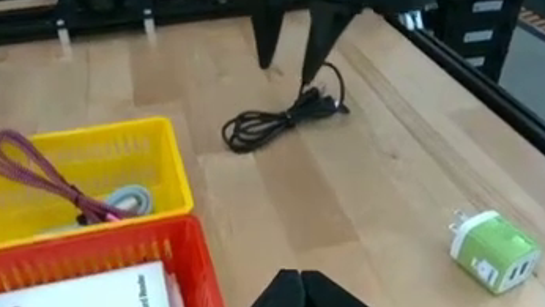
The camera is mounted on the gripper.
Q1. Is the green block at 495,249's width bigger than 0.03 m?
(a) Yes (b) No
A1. a

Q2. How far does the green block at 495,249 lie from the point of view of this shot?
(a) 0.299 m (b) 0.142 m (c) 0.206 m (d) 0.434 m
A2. a

